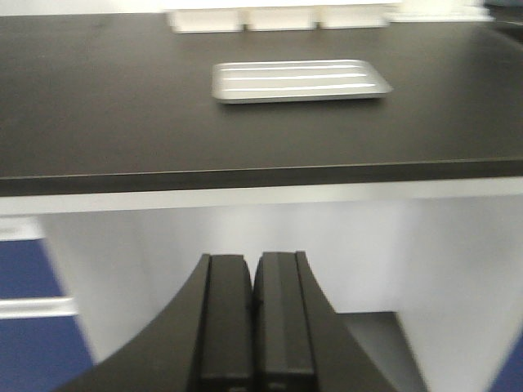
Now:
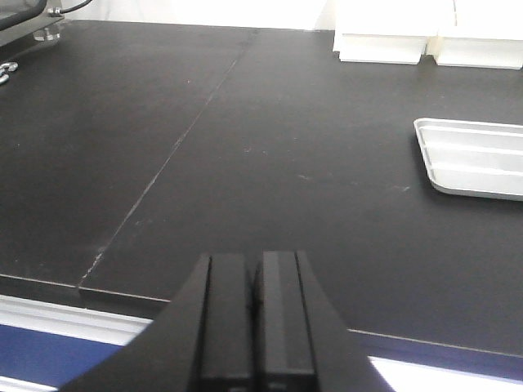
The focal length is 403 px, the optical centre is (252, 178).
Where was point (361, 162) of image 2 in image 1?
[177, 93]
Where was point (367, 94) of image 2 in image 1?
[194, 53]
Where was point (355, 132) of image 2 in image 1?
[177, 77]
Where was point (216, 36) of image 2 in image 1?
[72, 22]
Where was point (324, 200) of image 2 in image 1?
[144, 116]
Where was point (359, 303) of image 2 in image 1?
[156, 163]
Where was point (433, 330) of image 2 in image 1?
[199, 168]
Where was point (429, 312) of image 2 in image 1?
[199, 160]
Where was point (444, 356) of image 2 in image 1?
[207, 182]
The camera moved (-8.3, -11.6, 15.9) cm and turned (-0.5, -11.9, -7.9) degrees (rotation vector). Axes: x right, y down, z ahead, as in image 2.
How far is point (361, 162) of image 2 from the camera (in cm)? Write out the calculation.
Same point in image 1: (177, 93)
Lens distortion: small
Corrected for the turn = (177, 93) rotated by (0.5, 11.9, 7.9) degrees = (274, 87)
Disparity in x = 274 − 361 = -87 px
Pixels from centre = 274 − 252 = 22 px
Depth = (focal length × move right − pixels from centre × move ahead) ÷ disparity = (403 × (-8.3) − 22 × 15.9) ÷ (-87) = (-3344.9 − 349.8) ÷ (-87) = -3694.7 ÷ (-87) = 42.5 cm
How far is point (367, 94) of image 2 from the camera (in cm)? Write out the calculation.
Same point in image 1: (194, 53)
Lens distortion: small
Corrected for the turn = (194, 53) rotated by (0.5, 11.9, 7.9) degrees = (296, 49)
Disparity in x = 296 − 367 = -71 px
Pixels from centre = 296 − 252 = 44 px
Depth = (focal length × move right − pixels from centre × move ahead) ÷ disparity = (403 × (-8.3) − 44 × 15.9) ÷ (-71) = (-3344.9 − 699.6) ÷ (-71) = -4044.5 ÷ (-71) = 57.0 cm
